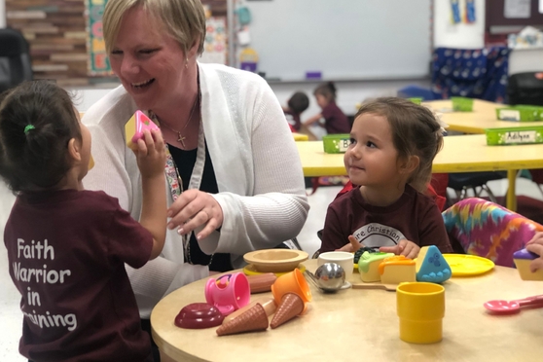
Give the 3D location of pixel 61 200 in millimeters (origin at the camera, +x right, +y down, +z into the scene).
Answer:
(-379, 36, 1325)

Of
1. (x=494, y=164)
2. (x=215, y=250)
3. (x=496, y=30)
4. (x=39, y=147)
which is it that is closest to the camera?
(x=39, y=147)

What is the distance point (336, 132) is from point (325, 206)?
31.3 inches

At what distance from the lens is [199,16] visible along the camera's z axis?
1796 mm

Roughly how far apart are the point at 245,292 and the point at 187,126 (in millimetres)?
678

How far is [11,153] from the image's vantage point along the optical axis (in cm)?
132

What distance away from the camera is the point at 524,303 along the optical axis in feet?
4.18

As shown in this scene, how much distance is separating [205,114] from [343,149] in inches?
52.4

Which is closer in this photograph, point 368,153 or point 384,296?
point 384,296

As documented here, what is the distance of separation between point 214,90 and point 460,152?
139 cm

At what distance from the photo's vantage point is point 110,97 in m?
1.83

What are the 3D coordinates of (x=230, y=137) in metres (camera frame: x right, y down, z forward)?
(-0.10, -0.11, 1.83)

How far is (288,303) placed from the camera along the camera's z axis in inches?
48.7

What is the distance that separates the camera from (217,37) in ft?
25.0

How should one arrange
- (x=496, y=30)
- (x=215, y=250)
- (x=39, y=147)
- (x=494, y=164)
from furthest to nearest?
(x=496, y=30)
(x=494, y=164)
(x=215, y=250)
(x=39, y=147)

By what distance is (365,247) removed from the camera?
163cm

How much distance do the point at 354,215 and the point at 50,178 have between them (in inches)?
32.0

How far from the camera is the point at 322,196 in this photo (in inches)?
235

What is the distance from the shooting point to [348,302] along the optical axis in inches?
52.5

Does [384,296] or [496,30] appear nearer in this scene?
[384,296]

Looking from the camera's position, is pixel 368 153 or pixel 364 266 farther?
pixel 368 153

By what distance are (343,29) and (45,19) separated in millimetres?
3042

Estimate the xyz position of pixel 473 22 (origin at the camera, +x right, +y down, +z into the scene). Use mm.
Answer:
(2249, -1761, 8204)
